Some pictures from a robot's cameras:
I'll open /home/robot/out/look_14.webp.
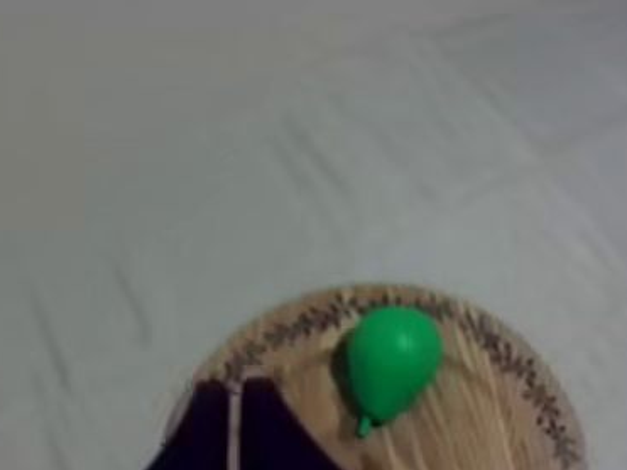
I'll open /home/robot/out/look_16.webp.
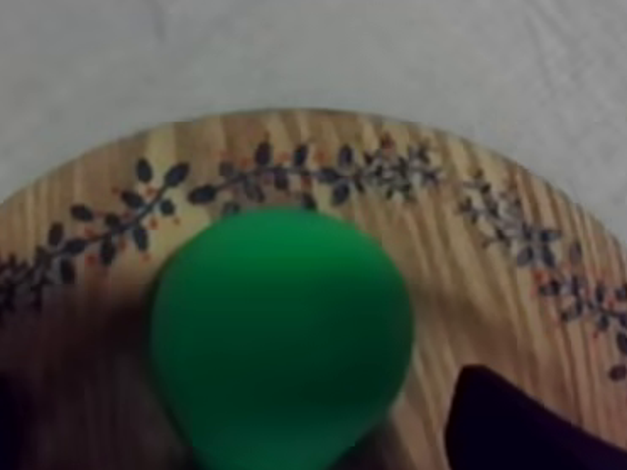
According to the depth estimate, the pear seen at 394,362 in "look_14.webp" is 48.8cm from the camera.
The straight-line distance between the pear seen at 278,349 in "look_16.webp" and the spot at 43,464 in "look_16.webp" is 9.7cm.
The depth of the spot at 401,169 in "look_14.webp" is 66.8cm.
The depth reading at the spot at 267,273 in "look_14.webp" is 59.3cm.
